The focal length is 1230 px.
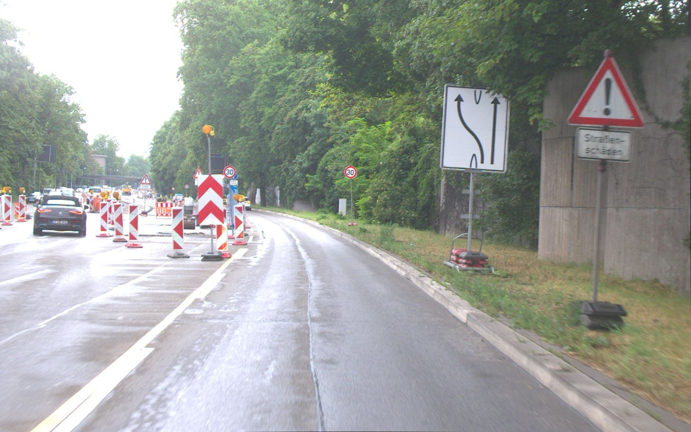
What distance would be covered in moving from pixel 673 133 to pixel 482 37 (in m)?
3.78

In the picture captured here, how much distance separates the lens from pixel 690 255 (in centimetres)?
2132

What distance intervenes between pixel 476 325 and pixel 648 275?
8476 millimetres

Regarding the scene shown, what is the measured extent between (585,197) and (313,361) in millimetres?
16030

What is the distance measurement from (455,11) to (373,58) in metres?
22.7

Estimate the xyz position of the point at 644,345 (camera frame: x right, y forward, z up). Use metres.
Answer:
(2.77, 11.33, -1.22)

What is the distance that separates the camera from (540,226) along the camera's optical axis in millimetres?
32577

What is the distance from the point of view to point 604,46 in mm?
21365

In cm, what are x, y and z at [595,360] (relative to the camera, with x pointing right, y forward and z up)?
(216, 1056, -127)

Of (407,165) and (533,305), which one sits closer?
(533,305)

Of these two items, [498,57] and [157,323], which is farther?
[498,57]

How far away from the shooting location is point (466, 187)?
45.6 metres

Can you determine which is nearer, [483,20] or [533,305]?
[533,305]

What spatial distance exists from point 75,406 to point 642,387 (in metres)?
4.17

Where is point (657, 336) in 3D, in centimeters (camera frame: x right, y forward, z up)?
(306, 1200, -120)

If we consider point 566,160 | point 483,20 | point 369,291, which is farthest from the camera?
point 566,160

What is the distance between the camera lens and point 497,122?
23.3m

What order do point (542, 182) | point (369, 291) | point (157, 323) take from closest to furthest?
point (157, 323) < point (369, 291) < point (542, 182)

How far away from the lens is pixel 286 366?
36.3 feet

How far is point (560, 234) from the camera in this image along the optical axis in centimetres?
2715

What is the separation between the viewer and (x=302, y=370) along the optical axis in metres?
10.8

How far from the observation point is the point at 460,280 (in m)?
20.8

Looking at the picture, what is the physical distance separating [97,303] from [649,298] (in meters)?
7.70
